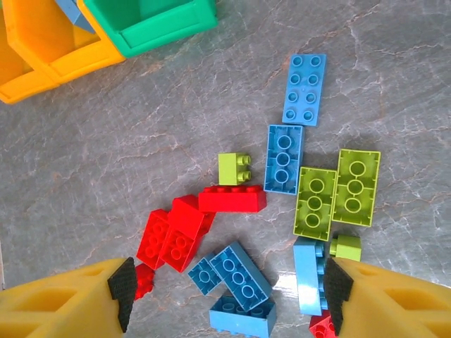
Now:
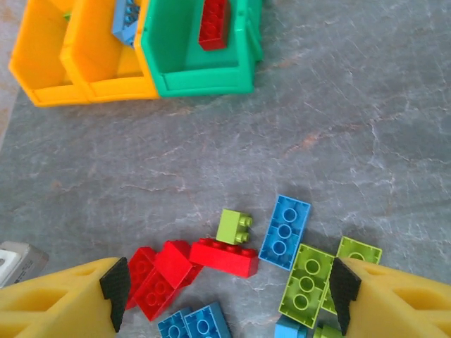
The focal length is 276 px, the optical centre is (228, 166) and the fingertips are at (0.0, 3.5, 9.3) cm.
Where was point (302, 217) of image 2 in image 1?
[296, 140]
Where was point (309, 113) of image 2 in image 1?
[281, 33]
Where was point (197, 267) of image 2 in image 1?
[209, 215]
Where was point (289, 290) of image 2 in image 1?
[299, 213]
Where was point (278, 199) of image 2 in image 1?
[270, 130]
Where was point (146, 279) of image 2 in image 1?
[166, 237]
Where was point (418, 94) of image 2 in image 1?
out of view
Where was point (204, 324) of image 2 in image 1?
[229, 263]
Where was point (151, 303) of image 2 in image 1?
[177, 257]
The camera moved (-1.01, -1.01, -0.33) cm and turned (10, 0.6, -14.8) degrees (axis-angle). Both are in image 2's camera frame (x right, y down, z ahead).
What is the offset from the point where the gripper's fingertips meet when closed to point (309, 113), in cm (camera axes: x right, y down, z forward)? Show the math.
Same point in image 1: (281, 33)
Lens distortion: small, but the shift is too small to rely on once the turn is undone
Estimated depth ~ 29.7 cm
Right of the camera = (x - centre x) * depth / focal length = (309 - 228) * 29.7 / 276 = 8.7 cm
Down from the camera = (y - centre y) * depth / focal length = (113 - 166) * 29.7 / 276 = -5.7 cm
From the fingertips = (right, down, depth) - fingertips = (8.7, -5.7, 29.7) - (0.0, 3.5, 9.3) = (8.7, -9.2, 20.4) cm
Would the fingertips close on that exact spot? no
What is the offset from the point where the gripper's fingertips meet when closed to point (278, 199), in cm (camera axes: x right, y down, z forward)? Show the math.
Same point in image 1: (270, 130)
Lens distortion: small
Without the rotation = (270, 130) rotated by (-10, -0.6, 14.8) degrees = (268, 189)
Shift in x = 268 - 278 = -10 px
Pixels from centre = 268 - 228 = 40 px
Depth = (focal length * move right - pixels from centre * move ahead) / shift = (276 * (-1.01) - 40 * (-0.33)) / (-10) = (-278.76 - (-13.2)) / (-10) = -265.56 / (-10) = 26.6 cm
Right of the camera = (x - centre x) * depth / focal length = (278 - 228) * 26.6 / 276 = 4.8 cm
Down from the camera = (y - centre y) * depth / focal length = (199 - 166) * 26.6 / 276 = 3.2 cm
From the fingertips = (right, down, depth) - fingertips = (4.8, 3.2, 26.6) - (0.0, 3.5, 9.3) = (4.8, -0.3, 17.3) cm
Would the fingertips close on that exact spot? no
